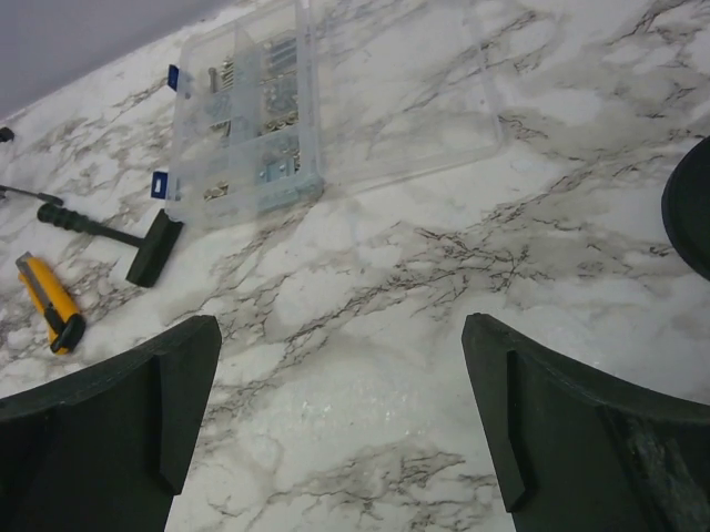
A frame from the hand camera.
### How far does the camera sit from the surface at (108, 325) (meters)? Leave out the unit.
0.401

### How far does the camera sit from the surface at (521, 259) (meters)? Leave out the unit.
0.282

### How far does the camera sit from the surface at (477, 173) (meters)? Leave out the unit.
0.313

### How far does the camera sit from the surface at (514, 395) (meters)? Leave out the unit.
0.103

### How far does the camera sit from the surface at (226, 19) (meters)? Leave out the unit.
0.489

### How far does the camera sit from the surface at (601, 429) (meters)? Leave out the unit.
0.066

